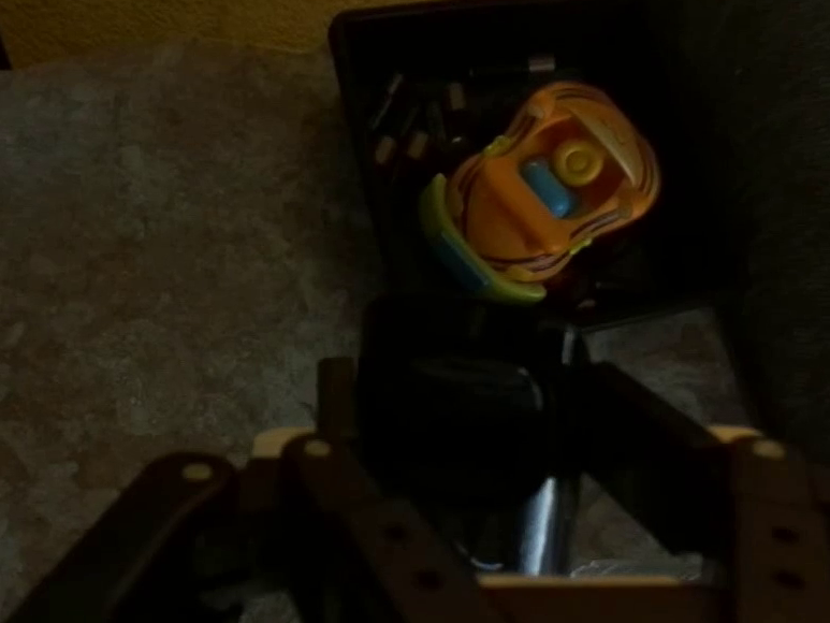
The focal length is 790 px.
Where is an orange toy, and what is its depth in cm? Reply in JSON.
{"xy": [555, 186], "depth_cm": 33.5}
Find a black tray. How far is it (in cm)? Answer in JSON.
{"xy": [655, 272], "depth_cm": 38.3}
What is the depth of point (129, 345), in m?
0.353
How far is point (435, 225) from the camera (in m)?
0.349
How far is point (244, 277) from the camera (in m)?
0.370
